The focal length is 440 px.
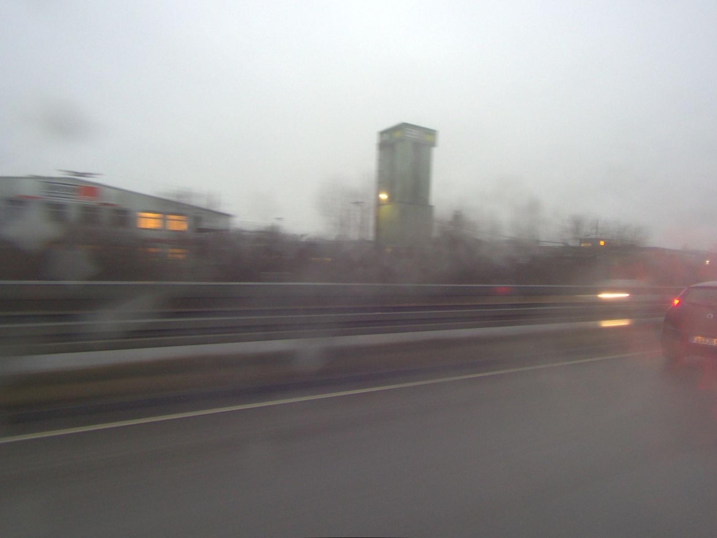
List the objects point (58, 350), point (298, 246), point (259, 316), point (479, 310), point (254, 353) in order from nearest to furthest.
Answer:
point (58, 350), point (259, 316), point (254, 353), point (479, 310), point (298, 246)

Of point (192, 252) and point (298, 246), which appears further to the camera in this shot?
point (298, 246)

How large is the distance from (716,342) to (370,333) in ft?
15.6

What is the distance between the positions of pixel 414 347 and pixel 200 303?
136 inches

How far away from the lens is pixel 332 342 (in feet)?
23.7

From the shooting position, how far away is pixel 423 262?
89.7 feet

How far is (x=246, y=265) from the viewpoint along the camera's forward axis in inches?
812

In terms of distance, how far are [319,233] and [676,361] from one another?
2067 cm

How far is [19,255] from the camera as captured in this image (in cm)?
1754

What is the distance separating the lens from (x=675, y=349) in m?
6.15

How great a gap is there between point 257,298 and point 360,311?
154 centimetres

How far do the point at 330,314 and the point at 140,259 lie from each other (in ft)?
47.3

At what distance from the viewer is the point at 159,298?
17.7 feet

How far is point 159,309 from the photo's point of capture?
19.6 ft

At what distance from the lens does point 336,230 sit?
80.3ft

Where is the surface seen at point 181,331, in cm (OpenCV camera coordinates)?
(-213, 73, 533)

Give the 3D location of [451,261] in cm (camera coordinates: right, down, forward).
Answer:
(641, -53, 3061)

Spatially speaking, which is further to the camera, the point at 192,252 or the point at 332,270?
the point at 332,270

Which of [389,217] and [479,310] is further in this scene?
[389,217]

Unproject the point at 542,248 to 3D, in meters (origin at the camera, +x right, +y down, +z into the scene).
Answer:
(13.32, -1.45, 31.89)

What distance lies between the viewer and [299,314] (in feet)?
20.2

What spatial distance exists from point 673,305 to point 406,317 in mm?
3822

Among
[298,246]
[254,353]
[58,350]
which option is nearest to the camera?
[58,350]
